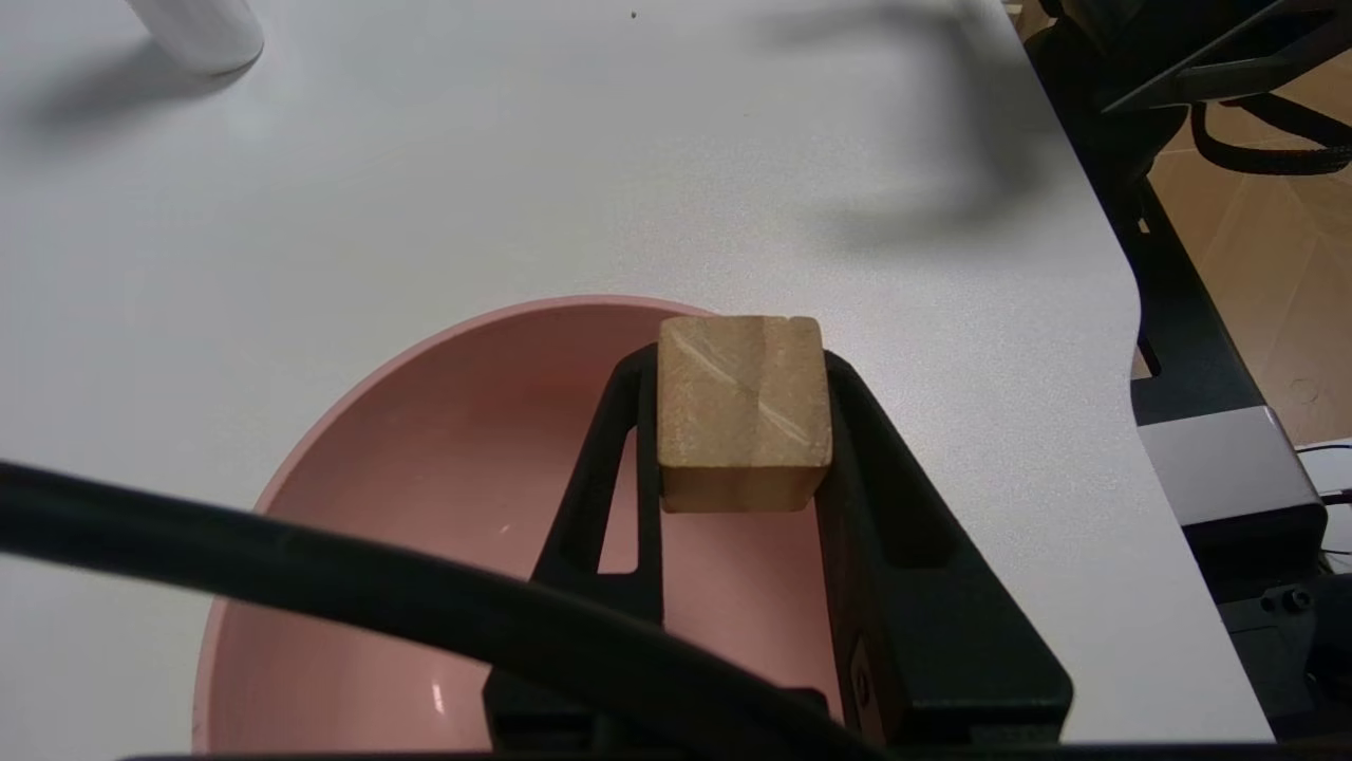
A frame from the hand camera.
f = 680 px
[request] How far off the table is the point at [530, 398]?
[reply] It's 45 mm up.
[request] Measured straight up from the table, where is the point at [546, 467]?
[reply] Its height is 23 mm.
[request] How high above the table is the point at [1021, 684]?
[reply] It's 132 mm up.
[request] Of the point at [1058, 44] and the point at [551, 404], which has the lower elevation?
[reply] The point at [1058, 44] is lower.
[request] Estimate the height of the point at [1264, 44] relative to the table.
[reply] Its height is 24 mm.
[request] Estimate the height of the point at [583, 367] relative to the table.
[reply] Its height is 54 mm.
